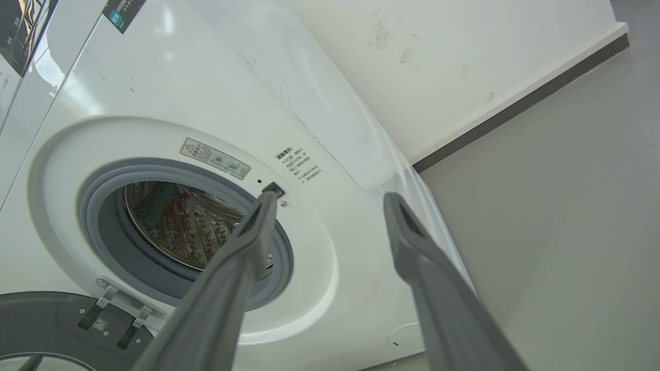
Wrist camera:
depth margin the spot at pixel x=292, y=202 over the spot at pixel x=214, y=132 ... 7.2 centimetres.
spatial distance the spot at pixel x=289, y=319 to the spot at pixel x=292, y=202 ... 28.8 centimetres.
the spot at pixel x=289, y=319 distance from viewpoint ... 52.2 centimetres.
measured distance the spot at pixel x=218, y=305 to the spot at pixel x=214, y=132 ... 25.9 centimetres.
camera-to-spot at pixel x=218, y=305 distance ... 6.7 centimetres.
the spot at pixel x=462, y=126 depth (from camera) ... 89.1 centimetres.
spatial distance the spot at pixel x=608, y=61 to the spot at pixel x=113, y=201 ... 126.8 centimetres.
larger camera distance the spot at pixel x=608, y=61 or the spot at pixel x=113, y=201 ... The spot at pixel x=608, y=61.
